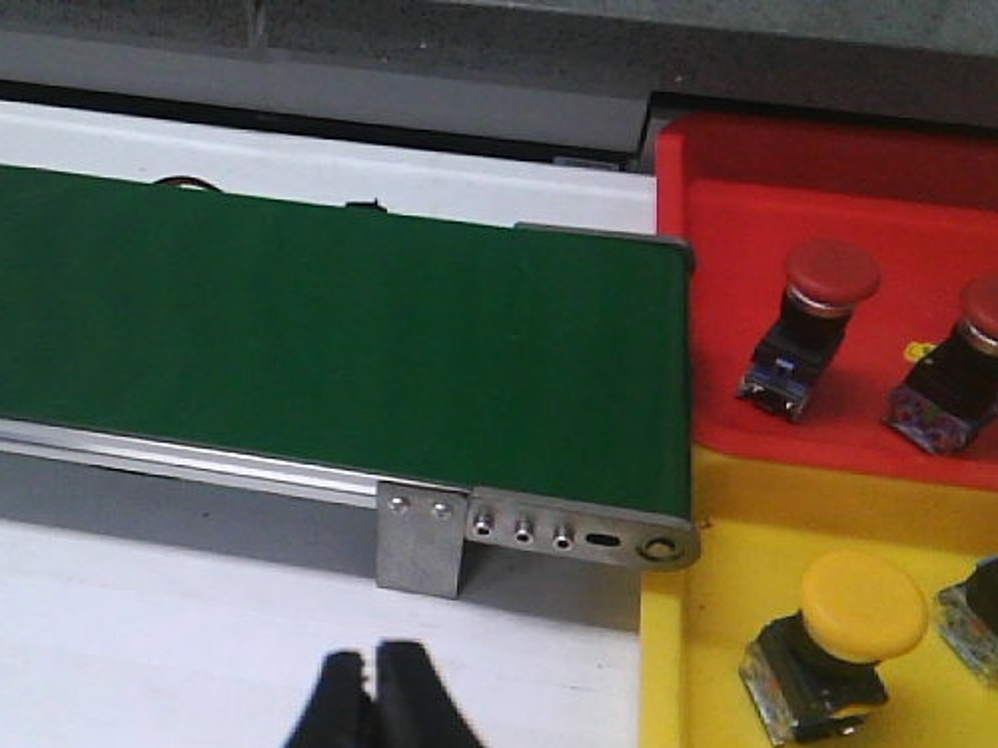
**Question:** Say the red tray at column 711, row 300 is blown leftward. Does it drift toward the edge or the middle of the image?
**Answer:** the middle

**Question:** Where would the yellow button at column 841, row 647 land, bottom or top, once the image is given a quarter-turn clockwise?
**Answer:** bottom

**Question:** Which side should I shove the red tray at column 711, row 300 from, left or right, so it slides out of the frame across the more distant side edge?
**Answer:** right

